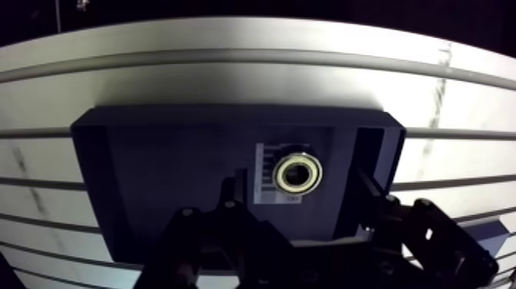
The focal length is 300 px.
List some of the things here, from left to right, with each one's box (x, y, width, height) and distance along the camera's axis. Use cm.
- dark blue box: [71, 105, 334, 159], 20.3 cm
- metal ring: [273, 152, 49, 43], 19.0 cm

